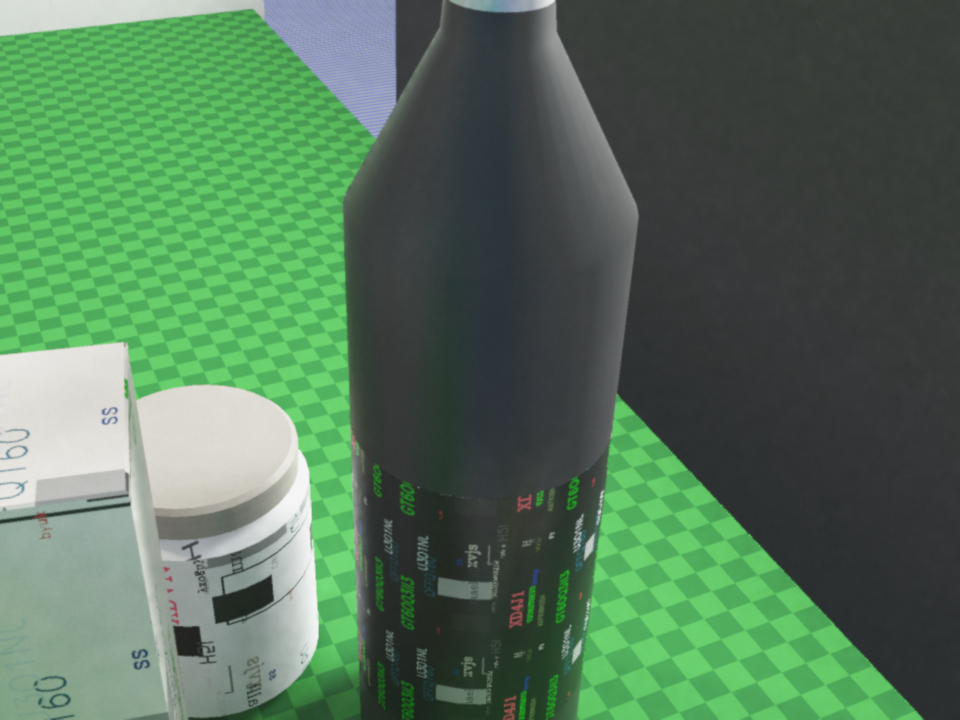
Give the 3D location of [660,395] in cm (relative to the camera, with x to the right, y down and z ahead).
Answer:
(14.7, 2.9, 95.5)

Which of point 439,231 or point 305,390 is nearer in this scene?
point 439,231

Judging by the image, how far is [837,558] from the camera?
31.04 inches

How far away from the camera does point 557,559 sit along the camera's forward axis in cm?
38.3

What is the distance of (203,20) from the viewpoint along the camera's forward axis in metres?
1.175

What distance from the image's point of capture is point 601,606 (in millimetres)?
533

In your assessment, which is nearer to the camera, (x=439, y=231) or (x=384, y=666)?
(x=439, y=231)

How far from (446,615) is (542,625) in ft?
0.112

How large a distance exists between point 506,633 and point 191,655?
0.436ft

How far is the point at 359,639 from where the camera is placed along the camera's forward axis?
43.8 centimetres

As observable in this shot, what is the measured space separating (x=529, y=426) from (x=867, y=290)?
42.6cm

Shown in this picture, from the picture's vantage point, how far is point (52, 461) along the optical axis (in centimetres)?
29.4

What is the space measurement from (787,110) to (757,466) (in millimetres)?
261

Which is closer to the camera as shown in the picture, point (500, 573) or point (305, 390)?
point (500, 573)

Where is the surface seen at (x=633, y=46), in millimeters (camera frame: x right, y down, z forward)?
(115, -235, 879)

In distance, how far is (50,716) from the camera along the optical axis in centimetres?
32.1

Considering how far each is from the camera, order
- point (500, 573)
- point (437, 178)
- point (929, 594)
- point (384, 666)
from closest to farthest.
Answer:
point (437, 178)
point (500, 573)
point (384, 666)
point (929, 594)

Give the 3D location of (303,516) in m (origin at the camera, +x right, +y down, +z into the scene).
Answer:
(-0.068, 0.060, 0.453)

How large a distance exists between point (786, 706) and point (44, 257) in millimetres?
548

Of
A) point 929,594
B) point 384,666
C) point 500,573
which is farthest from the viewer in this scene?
point 929,594

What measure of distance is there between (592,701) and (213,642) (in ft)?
0.519

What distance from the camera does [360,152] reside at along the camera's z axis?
0.929m

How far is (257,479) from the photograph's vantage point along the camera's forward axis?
42.7cm
